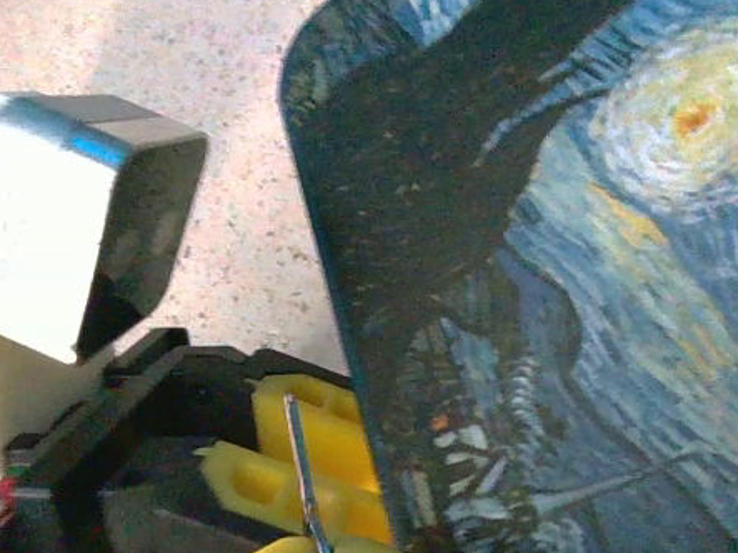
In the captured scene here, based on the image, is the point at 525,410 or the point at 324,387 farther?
the point at 324,387

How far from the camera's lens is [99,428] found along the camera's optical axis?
0.420ft

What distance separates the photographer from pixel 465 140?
0.10 metres

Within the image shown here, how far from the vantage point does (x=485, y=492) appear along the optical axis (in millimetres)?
90

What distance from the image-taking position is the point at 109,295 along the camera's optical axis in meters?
0.11

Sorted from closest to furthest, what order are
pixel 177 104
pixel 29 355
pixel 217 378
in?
pixel 29 355 < pixel 217 378 < pixel 177 104

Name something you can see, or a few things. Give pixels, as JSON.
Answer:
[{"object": "key", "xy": [304, 483]}]

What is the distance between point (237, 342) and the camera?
0.778 ft

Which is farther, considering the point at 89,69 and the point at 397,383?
the point at 89,69

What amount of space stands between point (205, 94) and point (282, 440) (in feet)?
0.58

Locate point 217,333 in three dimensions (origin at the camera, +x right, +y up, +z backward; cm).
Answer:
(-5.8, -2.2, -24.4)

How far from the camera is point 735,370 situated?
0.251 feet

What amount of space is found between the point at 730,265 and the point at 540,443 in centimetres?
3.1

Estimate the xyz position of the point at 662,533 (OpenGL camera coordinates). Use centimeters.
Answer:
(3.4, -3.0, -7.6)

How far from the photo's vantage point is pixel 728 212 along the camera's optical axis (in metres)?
0.08

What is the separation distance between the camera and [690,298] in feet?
0.27

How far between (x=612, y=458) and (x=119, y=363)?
12.5 centimetres

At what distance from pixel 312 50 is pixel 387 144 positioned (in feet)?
0.10
